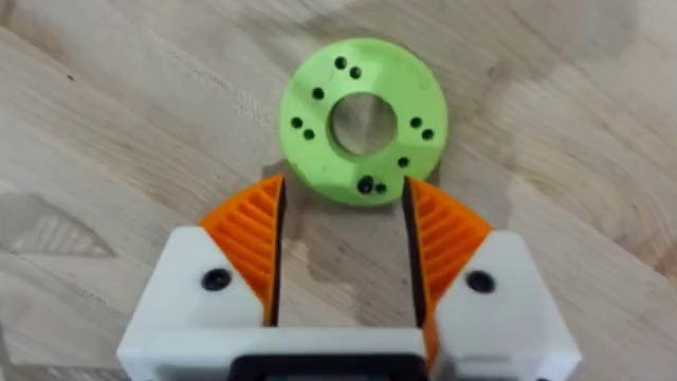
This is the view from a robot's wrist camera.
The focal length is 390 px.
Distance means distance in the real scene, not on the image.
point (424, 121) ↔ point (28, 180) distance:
10 inches
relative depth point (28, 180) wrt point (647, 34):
2 inches
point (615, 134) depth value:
9 inches
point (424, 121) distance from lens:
8 inches
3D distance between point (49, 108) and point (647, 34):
14 inches
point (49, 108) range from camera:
9 inches
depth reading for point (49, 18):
9 inches
